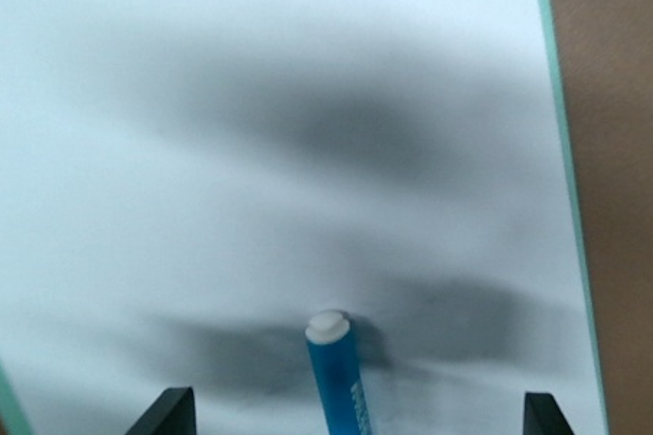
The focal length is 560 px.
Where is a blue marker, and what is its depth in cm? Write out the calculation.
Location: (332, 344)
Edge pixels: (329, 434), (369, 426)
Size in the image = sqrt((369 - 329)**2 + (434 - 426)**2) = 41 px
Actual size ~ 1.4 cm
Distance = focal length * actual size / size in the image = 560 * 1.4 / 41 = 19.1 cm
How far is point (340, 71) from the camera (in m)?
0.174
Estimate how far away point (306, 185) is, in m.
0.183
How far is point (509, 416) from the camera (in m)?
0.208
